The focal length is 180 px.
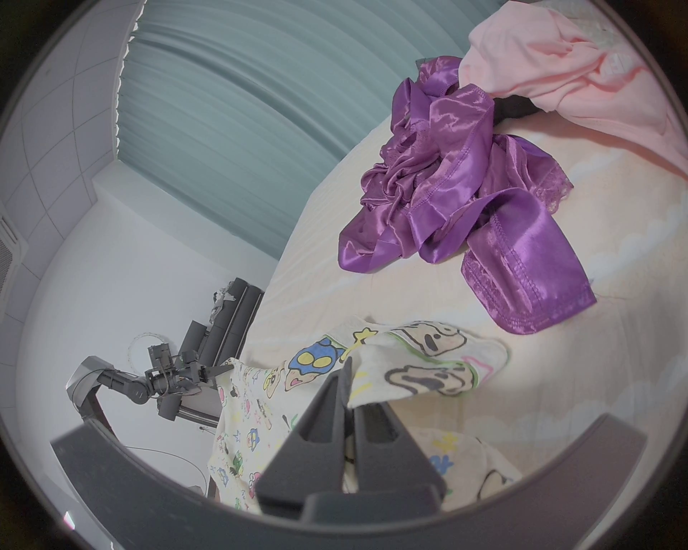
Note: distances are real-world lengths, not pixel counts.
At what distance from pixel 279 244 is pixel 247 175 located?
2.962ft

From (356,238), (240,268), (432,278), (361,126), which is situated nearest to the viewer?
(432,278)

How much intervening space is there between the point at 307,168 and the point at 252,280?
146.5cm

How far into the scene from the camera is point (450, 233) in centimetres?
13.8

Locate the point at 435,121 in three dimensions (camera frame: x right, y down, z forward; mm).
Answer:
(96, -162, 148)

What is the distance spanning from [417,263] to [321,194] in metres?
0.782

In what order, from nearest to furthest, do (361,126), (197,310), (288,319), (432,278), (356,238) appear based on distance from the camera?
1. (432,278)
2. (356,238)
3. (288,319)
4. (361,126)
5. (197,310)

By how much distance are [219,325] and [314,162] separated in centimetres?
176.9

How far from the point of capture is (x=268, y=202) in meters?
1.665

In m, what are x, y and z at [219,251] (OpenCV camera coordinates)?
(-1.464, -0.278, 1.928)

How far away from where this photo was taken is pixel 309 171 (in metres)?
1.354

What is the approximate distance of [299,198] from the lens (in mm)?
1590

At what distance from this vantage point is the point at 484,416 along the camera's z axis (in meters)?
0.072

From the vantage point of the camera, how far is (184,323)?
155.9 centimetres

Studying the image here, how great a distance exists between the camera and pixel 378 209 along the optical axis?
8.98 inches

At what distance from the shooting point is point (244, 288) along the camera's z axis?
78.23 inches

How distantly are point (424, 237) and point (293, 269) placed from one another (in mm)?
445

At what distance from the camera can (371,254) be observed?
0.222 meters

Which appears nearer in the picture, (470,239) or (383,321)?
(470,239)

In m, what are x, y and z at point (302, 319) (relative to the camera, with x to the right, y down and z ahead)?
(-0.071, 0.077, 0.312)

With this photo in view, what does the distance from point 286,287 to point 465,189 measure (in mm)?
463

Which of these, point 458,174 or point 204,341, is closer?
point 458,174
